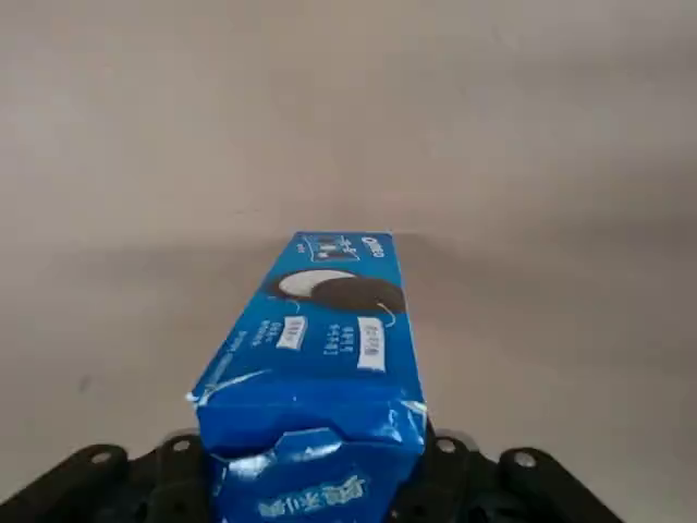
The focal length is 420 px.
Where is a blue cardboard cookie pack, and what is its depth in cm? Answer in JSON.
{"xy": [308, 398], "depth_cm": 10.5}
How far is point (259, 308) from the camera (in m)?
0.150
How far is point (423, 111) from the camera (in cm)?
28.2
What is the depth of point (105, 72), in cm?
28.4
